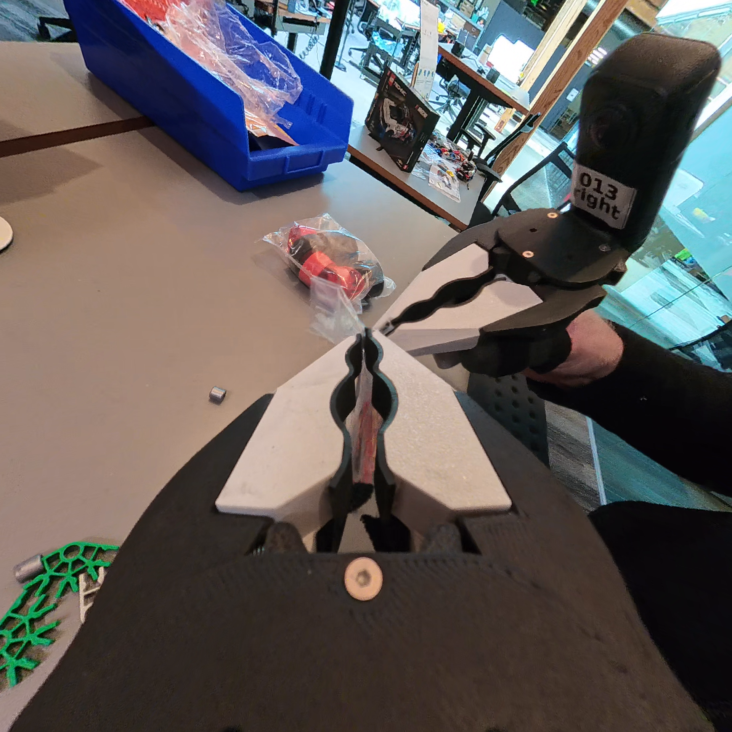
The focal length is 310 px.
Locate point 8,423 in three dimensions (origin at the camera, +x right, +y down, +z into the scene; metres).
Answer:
(-0.209, 0.034, 0.180)

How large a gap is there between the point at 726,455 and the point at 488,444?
0.346m

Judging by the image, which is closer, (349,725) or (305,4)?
(349,725)

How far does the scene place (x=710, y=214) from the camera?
90.82 inches

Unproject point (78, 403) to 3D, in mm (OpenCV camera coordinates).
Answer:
(-186, 24, 199)

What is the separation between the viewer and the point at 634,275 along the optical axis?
372.4 centimetres

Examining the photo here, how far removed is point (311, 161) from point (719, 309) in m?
4.686

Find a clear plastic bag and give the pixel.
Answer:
(336, 309)

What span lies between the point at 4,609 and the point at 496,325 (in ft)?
0.903

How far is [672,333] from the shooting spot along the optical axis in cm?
357.5

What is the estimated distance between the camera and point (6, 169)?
0.271 metres

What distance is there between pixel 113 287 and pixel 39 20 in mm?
3425

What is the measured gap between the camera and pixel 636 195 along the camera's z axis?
153mm

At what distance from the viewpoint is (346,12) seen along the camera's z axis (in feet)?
3.514

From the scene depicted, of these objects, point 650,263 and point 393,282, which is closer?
point 393,282

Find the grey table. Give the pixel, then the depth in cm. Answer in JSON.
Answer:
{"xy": [118, 297], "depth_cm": 24.8}

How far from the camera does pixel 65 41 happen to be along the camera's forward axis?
185.7cm

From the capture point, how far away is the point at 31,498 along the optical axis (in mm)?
167

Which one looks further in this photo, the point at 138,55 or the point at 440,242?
the point at 440,242
